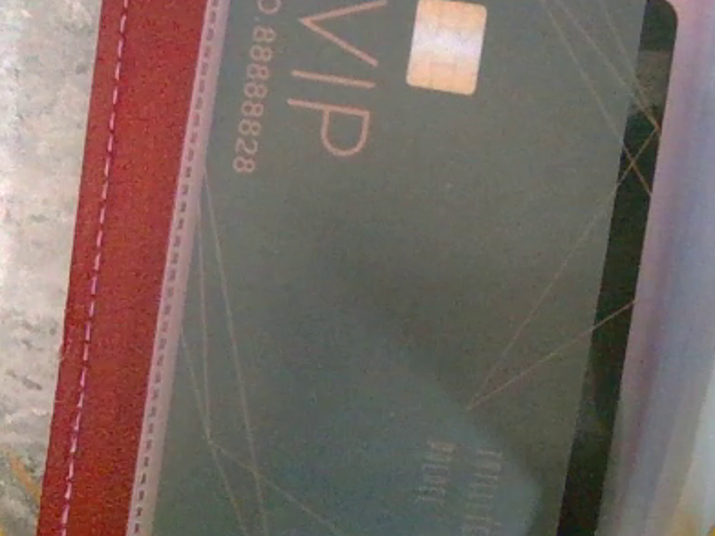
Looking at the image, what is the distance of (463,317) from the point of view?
0.287ft

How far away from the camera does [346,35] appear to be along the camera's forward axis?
0.289 feet

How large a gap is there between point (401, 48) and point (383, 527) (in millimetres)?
58

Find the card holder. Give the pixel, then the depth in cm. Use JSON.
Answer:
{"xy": [96, 332], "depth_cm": 8.9}

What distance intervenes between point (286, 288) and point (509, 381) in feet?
0.10

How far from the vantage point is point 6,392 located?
3.74 inches

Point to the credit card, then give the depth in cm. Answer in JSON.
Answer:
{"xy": [406, 332], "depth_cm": 8.7}

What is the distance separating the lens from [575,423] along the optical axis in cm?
8.8

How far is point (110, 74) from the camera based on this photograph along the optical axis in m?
0.09

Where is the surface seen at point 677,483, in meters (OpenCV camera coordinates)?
(0.040, 0.027, 0.089)

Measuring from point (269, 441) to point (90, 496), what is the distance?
24 mm

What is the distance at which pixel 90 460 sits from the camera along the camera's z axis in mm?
88

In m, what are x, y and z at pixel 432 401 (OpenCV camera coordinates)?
(0.009, 0.016, 0.087)

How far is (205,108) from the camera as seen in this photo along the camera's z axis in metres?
0.09

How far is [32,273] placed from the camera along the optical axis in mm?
96

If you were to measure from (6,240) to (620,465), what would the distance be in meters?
0.09
